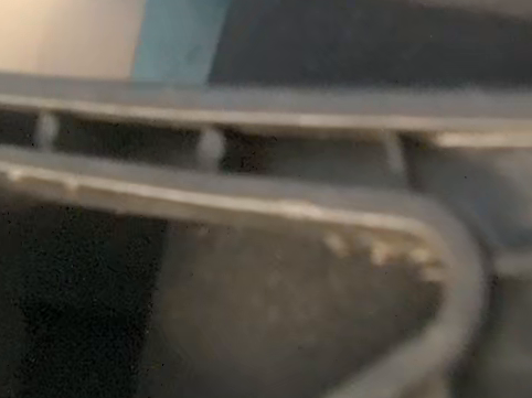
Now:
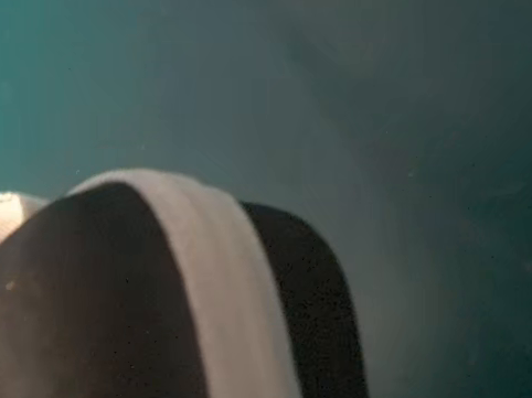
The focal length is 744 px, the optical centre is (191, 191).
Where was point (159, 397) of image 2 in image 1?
moved
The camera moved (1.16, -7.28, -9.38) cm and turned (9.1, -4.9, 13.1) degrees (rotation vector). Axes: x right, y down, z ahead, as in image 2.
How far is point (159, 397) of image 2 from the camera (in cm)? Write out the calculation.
Same point in image 1: it moved, so can't triangulate
Depth by eye ~ 7.7 cm
